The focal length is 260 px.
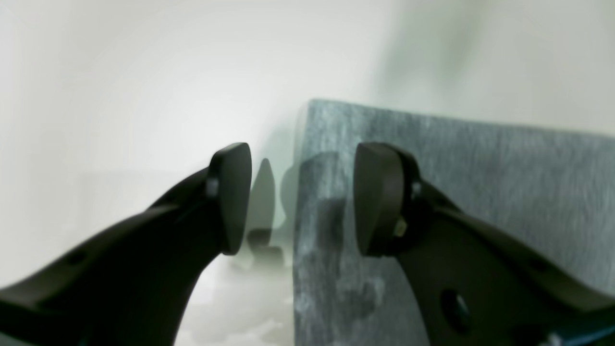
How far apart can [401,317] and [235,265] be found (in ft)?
0.350

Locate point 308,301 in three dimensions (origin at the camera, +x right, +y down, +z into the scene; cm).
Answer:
(-0.2, 7.4, 15.5)

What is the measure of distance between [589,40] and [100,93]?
0.344 m

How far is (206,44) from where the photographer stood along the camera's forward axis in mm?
162

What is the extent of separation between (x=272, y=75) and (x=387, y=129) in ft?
0.270

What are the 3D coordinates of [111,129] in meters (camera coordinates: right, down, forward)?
(-0.118, -0.027, 0.152)

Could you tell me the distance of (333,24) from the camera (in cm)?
17.2

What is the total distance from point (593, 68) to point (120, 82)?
0.330m

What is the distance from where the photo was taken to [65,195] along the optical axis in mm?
146

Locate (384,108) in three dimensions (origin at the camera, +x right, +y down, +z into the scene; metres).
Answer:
(0.047, -0.044, 0.172)

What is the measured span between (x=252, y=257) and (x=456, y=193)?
0.451 feet

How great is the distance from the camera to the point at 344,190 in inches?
6.44

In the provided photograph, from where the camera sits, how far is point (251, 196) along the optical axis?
0.520 ft

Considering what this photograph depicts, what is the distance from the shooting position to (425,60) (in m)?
0.178

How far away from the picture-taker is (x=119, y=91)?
15.4cm

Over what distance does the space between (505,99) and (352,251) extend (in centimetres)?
15.1

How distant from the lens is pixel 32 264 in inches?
5.54

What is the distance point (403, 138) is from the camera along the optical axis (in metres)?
0.171
